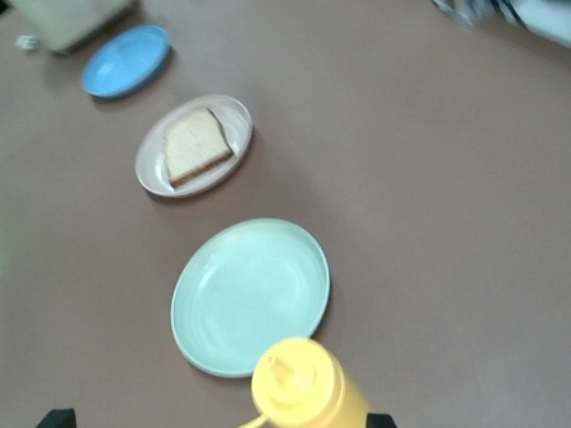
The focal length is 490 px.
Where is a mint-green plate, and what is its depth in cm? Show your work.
Pixel: (253, 288)
Endpoints: (176, 341), (320, 248)
Size in the image = √((320 - 176)² + (341 - 248)²) = 171 px
Actual size ≈ 19.8 cm
Distance from the camera = focal length · actual size / size in the image = 490 · 19.8 / 171 = 56.7 cm
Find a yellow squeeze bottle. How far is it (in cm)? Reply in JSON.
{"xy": [303, 393], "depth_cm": 32.4}
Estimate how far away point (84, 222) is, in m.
0.796
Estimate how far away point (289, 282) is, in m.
0.570
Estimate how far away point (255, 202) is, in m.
0.672
